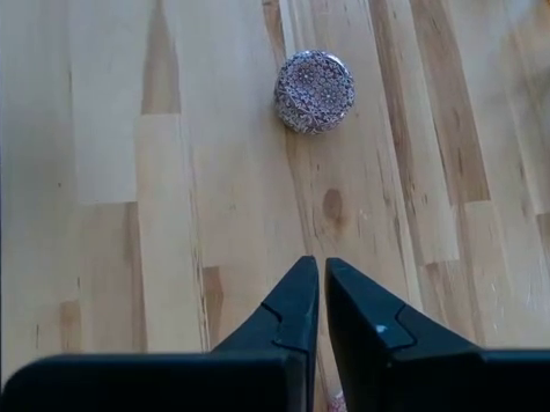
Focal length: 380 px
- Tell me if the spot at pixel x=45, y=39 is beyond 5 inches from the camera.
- yes
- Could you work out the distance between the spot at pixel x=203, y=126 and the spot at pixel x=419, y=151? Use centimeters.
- A string stretched from the spot at pixel x=203, y=126 to the spot at pixel x=419, y=151 would measure 19.4 centimeters.
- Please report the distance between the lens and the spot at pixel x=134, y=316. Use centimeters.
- The spot at pixel x=134, y=316 sits 28.1 centimeters from the camera.
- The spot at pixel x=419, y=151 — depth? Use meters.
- Measured from the camera, the spot at pixel x=419, y=151 is 0.338 meters away.
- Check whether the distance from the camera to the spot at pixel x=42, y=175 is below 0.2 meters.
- no
